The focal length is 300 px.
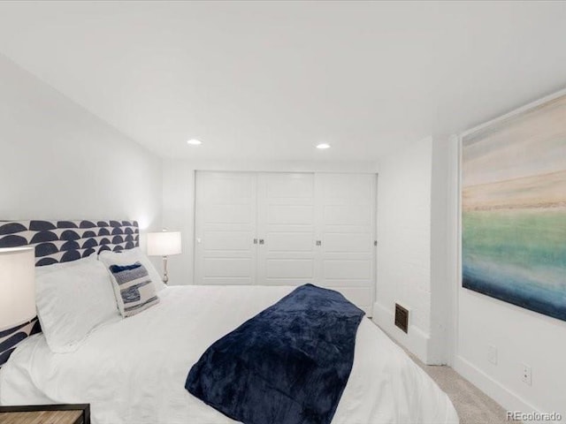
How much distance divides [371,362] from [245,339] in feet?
2.29

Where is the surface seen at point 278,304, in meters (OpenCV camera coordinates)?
(-0.04, 0.73, 2.36)

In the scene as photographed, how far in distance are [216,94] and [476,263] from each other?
253cm

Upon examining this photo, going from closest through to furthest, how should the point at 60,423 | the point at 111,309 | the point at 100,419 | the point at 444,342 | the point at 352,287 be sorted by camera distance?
the point at 60,423
the point at 100,419
the point at 111,309
the point at 444,342
the point at 352,287

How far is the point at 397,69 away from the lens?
5.64 ft

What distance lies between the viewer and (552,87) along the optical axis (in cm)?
195

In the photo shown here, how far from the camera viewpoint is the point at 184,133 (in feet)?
9.96

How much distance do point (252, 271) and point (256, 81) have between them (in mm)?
2997

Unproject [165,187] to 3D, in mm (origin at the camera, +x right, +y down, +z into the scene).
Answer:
(-1659, -344, 4246)

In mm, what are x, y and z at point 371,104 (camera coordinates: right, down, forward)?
(663, -801, 2236)

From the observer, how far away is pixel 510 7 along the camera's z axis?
123 cm

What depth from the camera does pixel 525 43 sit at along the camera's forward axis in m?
1.47

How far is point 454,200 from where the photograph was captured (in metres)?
2.93

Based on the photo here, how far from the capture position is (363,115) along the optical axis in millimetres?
2457

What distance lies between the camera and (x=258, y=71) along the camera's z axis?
1.76 metres

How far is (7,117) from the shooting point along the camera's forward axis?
5.59 ft

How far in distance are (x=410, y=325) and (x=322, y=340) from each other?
209 centimetres

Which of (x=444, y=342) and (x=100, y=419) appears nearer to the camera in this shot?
(x=100, y=419)

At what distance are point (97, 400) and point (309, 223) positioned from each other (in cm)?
326

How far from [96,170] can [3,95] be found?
0.97m

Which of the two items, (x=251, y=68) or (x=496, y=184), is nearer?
(x=251, y=68)

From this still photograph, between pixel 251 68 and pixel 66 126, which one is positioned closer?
pixel 251 68

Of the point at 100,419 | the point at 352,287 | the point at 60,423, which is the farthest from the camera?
the point at 352,287
